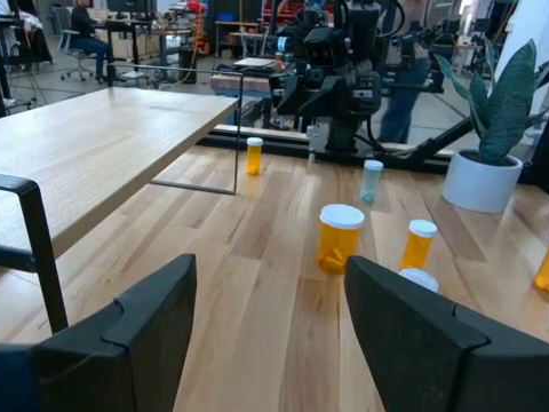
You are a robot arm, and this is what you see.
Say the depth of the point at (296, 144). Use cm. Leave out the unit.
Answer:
78.4
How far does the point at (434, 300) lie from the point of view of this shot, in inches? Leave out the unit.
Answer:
3.1
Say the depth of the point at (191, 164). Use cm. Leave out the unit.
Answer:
67.8
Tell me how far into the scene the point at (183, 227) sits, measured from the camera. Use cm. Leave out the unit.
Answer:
47.3
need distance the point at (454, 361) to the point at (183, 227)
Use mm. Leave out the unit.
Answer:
435
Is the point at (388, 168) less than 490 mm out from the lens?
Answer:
No.
